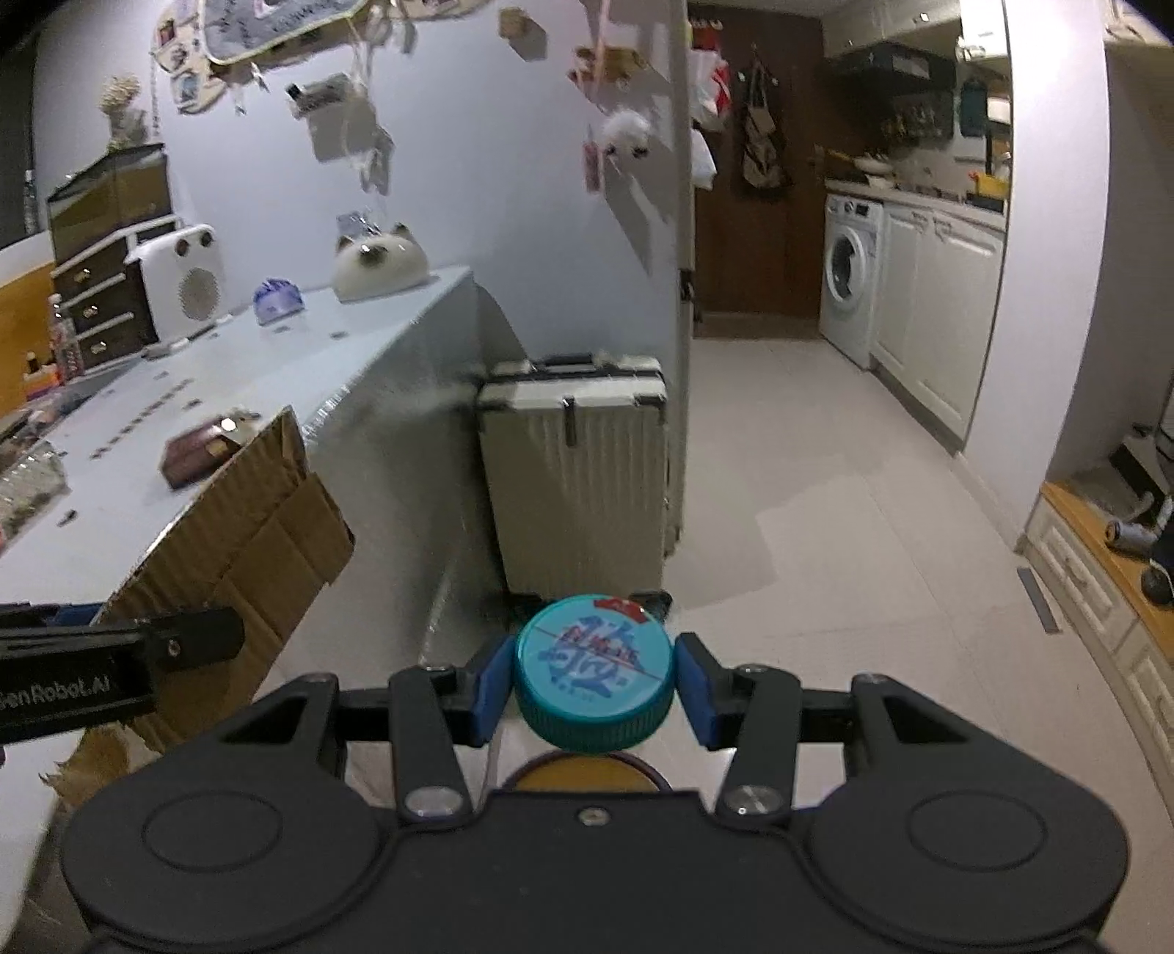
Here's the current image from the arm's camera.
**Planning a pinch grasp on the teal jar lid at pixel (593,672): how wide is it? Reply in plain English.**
Best guess: 3.7 centimeters.

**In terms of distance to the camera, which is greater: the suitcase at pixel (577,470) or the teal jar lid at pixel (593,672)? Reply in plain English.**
The suitcase is the farther one.

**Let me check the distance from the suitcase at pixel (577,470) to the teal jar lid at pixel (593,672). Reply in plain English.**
Just about 89.8 centimeters.

